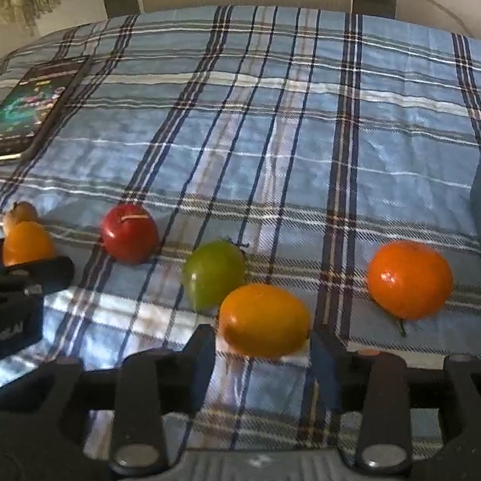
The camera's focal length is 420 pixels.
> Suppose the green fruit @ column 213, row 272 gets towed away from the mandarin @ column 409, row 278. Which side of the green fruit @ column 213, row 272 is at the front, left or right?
left
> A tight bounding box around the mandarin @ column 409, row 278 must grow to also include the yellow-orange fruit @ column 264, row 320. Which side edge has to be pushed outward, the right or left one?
left
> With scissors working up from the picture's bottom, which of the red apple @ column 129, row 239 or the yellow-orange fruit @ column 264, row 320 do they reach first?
the yellow-orange fruit
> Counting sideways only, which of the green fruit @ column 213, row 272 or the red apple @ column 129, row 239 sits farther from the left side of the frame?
the green fruit
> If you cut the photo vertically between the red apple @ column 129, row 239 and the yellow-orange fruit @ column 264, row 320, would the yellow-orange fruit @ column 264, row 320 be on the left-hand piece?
no
